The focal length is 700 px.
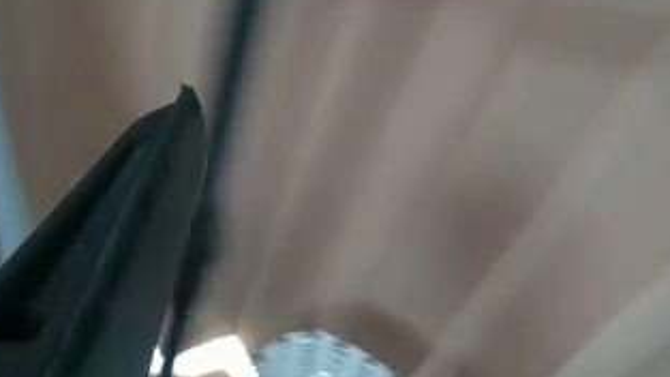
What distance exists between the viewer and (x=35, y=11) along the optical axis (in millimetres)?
620

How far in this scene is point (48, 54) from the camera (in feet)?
2.157

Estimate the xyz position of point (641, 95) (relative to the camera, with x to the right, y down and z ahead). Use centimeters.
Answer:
(29.0, -8.8, 63.8)

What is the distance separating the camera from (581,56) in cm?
60.8

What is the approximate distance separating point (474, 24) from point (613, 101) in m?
0.171

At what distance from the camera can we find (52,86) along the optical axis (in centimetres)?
69.0

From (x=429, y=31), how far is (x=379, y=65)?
0.058 meters

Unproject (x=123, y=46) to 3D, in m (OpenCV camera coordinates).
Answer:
(-0.190, -0.129, 0.649)

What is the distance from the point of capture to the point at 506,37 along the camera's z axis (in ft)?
1.951

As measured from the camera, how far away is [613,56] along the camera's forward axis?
0.606 meters

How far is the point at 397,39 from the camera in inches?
23.84

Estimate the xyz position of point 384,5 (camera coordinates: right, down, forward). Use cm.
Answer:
(4.1, -15.3, 57.9)

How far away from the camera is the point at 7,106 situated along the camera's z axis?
0.707 meters

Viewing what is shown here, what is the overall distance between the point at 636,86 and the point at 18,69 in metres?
0.575

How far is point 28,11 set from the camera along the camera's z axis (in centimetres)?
62.0
